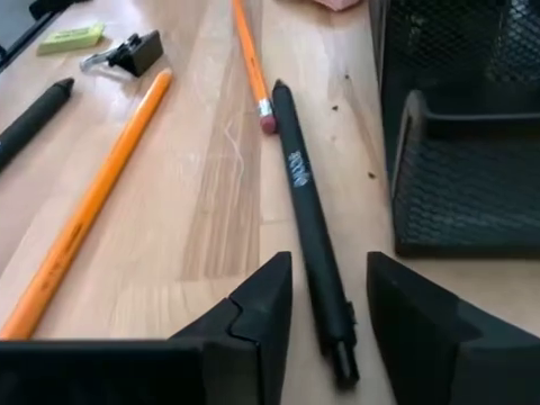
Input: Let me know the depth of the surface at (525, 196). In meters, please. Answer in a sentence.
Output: The camera is 0.088 m from the surface at (525, 196).
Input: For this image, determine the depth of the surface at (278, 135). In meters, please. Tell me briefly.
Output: Estimated at 0.160 m.
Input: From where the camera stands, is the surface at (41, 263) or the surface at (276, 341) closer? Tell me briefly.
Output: Should be the surface at (276, 341).
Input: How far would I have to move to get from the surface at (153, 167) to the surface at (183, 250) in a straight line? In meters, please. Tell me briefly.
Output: Just about 0.050 m.
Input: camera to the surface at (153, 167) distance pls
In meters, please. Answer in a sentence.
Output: It's 0.161 m away.
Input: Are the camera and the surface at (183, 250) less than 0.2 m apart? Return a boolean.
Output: true
